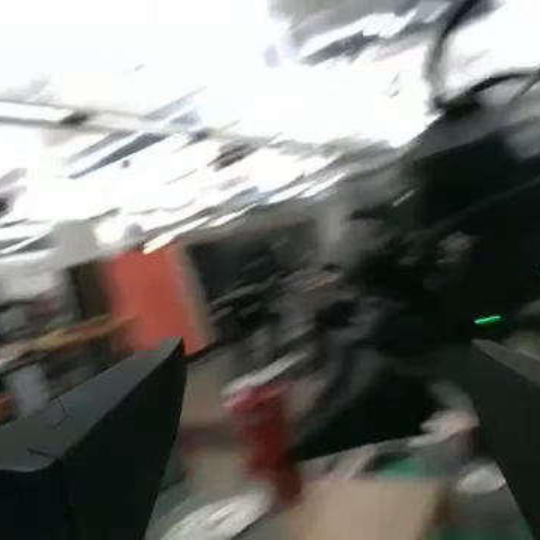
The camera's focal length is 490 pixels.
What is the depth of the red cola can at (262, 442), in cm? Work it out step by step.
Actual span ≈ 10.2 cm
Edges: (254, 375), (268, 484)
Apparent span = √((268 − 254)² + (484 − 375)²) = 110 px
Depth = focal length × actual span ÷ apparent span = 490 × 10.2 ÷ 110 = 45.4 cm
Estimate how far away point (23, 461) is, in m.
0.056
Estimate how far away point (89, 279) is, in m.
4.446
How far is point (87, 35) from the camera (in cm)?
283.6
